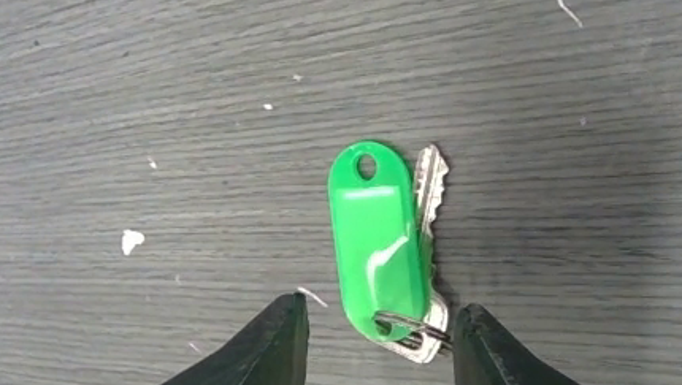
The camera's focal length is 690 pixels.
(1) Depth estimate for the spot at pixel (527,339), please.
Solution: 154 mm
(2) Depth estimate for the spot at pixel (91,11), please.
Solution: 203 mm
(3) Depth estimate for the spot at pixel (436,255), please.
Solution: 162 mm
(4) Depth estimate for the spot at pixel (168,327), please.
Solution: 212 mm
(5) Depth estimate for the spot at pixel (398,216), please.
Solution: 157 mm
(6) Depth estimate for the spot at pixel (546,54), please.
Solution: 141 mm
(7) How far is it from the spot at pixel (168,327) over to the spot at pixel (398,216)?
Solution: 93 mm
